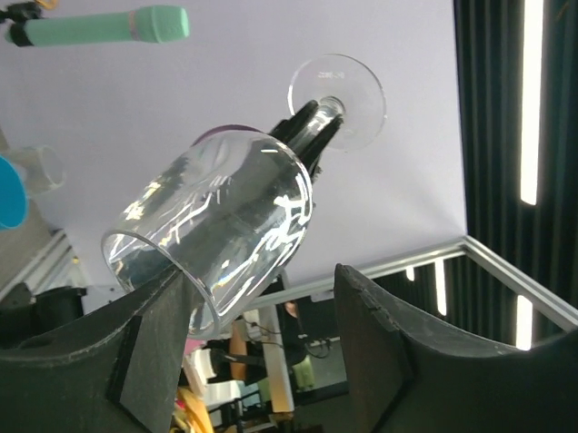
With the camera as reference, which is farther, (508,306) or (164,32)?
(508,306)

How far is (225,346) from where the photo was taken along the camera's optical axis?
5.755 feet

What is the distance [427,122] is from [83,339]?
3.081 feet

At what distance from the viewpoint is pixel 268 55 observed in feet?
2.595

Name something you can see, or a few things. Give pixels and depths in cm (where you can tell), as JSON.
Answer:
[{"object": "long white strip light", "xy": [531, 98], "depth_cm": 216.2}, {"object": "wine glass", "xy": [220, 225]}]

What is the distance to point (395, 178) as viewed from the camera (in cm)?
94.7

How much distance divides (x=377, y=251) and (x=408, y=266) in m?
0.086

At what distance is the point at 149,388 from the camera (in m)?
0.091

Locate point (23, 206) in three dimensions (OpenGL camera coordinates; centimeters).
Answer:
(-31.3, 1.2, -44.4)

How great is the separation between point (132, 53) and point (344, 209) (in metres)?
0.569

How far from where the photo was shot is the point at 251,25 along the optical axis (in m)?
0.765

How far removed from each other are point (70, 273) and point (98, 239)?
0.305 feet

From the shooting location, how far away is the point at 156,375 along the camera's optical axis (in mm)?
97

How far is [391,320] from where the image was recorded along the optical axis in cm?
8.6

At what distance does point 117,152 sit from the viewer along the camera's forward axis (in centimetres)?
79.6

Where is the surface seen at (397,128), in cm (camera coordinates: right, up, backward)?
(24.5, 20.0, -90.1)

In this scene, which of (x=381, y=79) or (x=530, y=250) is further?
(x=530, y=250)

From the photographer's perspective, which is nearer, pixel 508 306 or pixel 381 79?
pixel 381 79
